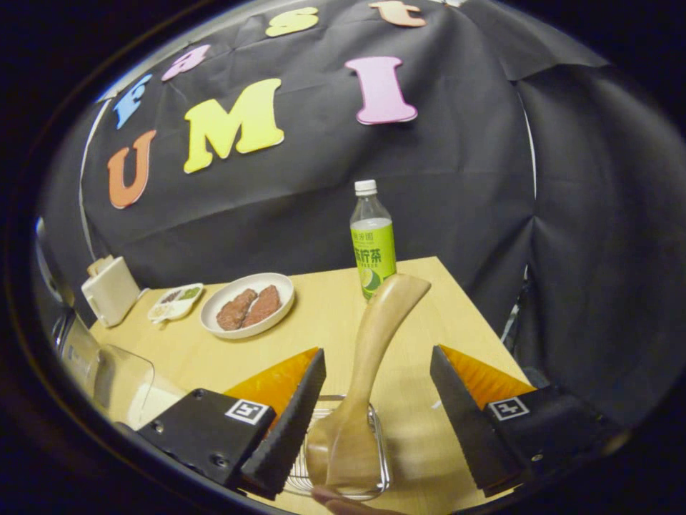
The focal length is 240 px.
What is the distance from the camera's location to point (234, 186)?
581 mm

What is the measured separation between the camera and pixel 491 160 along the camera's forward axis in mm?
499

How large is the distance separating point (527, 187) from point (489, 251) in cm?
27.6

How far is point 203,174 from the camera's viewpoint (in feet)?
1.85

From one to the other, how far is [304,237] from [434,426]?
57.3 cm

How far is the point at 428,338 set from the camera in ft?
0.87

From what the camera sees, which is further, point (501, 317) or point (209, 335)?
point (501, 317)

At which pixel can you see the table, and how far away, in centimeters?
[315,322], 34.9 centimeters

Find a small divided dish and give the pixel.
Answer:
(176, 300)

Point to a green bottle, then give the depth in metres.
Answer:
(372, 243), 0.313 metres

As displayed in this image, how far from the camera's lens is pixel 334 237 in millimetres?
627

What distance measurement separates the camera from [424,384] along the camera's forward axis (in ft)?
0.65

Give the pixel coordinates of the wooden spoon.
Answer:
(365,379)

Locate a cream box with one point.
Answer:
(109, 290)

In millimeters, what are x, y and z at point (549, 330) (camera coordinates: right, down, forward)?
(690, 284, 497)

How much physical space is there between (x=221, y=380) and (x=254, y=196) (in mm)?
525

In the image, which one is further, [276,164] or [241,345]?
[276,164]

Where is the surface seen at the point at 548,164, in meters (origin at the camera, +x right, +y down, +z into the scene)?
(0.582, -0.320, 0.405)

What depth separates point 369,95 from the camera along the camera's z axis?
0.47 meters

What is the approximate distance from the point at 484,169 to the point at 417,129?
0.23 meters

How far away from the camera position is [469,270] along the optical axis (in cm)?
63.6

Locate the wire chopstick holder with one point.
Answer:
(381,458)

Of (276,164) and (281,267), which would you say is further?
(281,267)
